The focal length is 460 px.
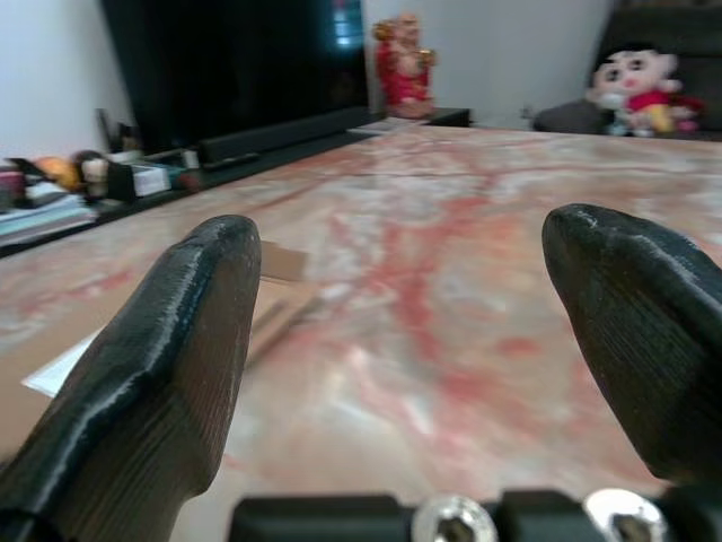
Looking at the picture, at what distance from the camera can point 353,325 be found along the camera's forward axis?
31.6 cm

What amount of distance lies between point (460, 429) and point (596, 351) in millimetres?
157

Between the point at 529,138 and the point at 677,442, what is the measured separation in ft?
2.628

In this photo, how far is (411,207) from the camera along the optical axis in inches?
20.28

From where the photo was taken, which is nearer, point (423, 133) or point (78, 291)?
point (78, 291)

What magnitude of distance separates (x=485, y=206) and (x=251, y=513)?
1.587 feet

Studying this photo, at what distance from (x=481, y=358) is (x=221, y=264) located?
0.228 m

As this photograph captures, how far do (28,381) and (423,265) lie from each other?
0.285 m

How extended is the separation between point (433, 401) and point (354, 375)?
5.0cm

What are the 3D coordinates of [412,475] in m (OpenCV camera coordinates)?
(0.024, 0.094, 0.204)

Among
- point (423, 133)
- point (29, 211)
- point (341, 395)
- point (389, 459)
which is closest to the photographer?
point (389, 459)

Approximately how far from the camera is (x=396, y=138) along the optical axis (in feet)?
2.889

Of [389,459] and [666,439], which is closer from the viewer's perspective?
[666,439]

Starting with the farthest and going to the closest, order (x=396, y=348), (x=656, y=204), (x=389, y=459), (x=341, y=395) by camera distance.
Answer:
(x=656, y=204)
(x=396, y=348)
(x=341, y=395)
(x=389, y=459)

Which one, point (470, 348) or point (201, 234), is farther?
point (470, 348)

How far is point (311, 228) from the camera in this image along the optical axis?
0.484 meters

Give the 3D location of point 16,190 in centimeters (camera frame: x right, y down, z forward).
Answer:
(-78.4, -17.5, 103.2)

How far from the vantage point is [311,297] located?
0.351 metres

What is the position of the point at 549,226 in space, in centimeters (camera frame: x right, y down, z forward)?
(4.1, -0.9, 9.7)

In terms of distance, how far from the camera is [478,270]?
369 millimetres

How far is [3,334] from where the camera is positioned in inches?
13.87

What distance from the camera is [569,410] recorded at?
9.04 inches

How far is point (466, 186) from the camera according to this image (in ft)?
1.847
